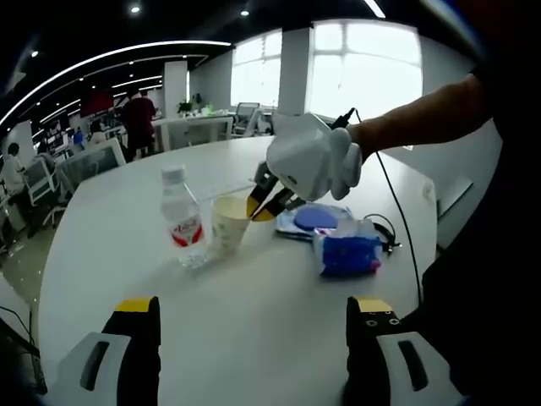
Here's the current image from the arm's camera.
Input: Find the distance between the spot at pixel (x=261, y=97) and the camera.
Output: 348.2 centimeters.
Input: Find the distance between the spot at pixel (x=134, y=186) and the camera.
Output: 56.3 centimeters.
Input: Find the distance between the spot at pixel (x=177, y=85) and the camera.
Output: 389.7 centimeters.
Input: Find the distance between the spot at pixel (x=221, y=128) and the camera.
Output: 109.9 centimeters.
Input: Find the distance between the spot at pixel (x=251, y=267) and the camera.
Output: 31.5 centimeters.
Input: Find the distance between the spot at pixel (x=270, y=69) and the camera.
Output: 290.9 centimeters.
